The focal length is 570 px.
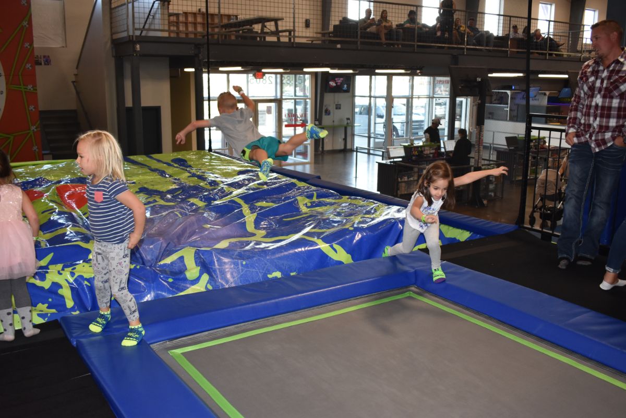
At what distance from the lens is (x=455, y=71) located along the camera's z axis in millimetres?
8445

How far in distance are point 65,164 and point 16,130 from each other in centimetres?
299

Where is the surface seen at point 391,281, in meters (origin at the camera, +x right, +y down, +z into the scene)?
(0.46, 0.43, 3.33)

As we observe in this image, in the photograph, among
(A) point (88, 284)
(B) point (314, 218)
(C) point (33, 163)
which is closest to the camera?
(A) point (88, 284)

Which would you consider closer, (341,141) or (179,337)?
(179,337)

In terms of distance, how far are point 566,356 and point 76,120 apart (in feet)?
36.2

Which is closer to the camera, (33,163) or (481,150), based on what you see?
(33,163)

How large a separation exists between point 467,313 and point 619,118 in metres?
1.44

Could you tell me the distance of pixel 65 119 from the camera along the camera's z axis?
11.4 m

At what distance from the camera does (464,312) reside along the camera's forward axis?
3049mm

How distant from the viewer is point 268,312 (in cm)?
298

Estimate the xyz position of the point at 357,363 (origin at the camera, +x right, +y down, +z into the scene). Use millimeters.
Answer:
(198, 687, 2510)

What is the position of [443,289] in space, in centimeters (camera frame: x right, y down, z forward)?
(74, 46, 322)

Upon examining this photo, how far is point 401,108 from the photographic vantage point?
1639cm

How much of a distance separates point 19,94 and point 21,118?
360 mm

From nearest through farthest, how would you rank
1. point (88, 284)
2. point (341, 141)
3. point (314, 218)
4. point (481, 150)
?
point (88, 284) → point (314, 218) → point (481, 150) → point (341, 141)

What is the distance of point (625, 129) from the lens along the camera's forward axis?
3.20m

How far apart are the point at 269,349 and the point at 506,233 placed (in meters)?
2.39

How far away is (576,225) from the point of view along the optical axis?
11.4ft

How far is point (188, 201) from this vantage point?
15.8 ft

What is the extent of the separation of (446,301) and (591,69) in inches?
64.1

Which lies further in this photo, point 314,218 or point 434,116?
point 434,116

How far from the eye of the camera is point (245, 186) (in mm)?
5426
